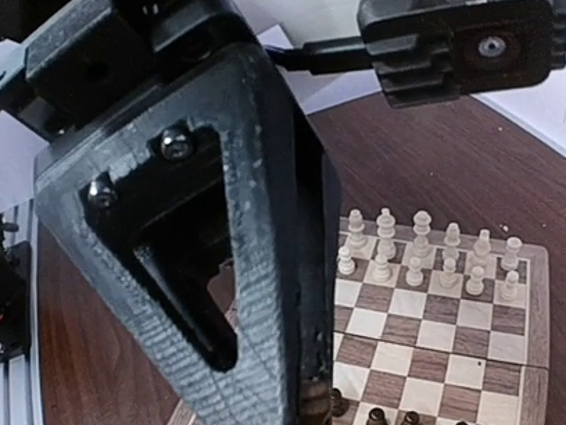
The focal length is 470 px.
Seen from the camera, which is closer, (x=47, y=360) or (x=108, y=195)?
(x=108, y=195)

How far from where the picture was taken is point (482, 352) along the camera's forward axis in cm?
35.0

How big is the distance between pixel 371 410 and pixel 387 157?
1.258ft

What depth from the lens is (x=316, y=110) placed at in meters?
0.75

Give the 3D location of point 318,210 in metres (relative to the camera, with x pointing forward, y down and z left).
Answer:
(0.121, -0.001, -0.009)

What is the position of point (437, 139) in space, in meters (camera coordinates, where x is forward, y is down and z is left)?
(0.631, -0.104, -0.216)

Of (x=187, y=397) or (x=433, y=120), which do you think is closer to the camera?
(x=187, y=397)

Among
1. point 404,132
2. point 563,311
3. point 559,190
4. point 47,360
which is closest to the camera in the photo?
point 563,311

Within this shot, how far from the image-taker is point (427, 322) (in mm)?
384

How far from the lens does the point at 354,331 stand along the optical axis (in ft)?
1.28

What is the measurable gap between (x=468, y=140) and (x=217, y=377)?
61.4cm

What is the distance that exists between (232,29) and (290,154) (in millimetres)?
30

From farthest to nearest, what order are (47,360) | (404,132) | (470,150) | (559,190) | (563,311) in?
(404,132) > (470,150) > (559,190) > (47,360) > (563,311)

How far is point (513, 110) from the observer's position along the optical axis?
0.67 metres

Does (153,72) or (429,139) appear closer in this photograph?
(153,72)

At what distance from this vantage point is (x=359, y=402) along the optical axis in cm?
33.9

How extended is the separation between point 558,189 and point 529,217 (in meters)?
0.07

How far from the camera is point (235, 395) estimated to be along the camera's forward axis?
81 mm

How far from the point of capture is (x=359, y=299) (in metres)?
0.42

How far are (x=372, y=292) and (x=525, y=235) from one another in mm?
197

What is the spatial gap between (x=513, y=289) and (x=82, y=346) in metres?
0.43

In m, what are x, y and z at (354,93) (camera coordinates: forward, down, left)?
(0.767, -0.199, -0.119)

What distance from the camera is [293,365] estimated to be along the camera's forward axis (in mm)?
82
